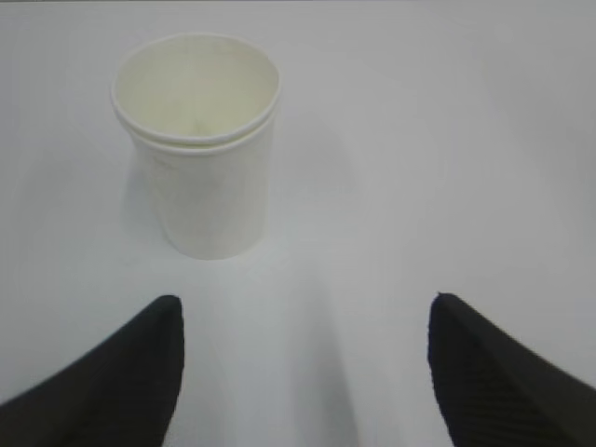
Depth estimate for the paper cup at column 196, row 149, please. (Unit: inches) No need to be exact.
7 in.
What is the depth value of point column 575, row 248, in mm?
249 mm.
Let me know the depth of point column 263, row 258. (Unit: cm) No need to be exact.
23 cm.
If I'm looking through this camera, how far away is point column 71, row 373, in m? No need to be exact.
0.08 m.
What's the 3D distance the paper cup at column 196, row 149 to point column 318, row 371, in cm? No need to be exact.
10 cm.
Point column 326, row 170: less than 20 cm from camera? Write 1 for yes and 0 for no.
0
